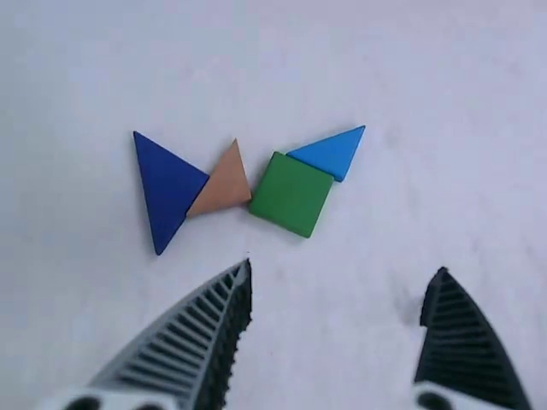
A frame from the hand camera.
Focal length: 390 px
Is the dark blue triangle @ x=167, y=189 nearer to the camera than pixel x=508, y=370, or the other way round? -> Pixel x=508, y=370.
What's the camera's distance to pixel x=143, y=393? In centimetres, please. -> 7.6cm.
What distance is pixel x=44, y=310 from the camera at? In centimetres, please. -> 19.0cm.
What's the camera's distance to pixel x=104, y=256? In centimetres, please. -> 19.7cm.
How far back from the lens is pixel x=191, y=122? In centimetres, please. -> 21.3cm.
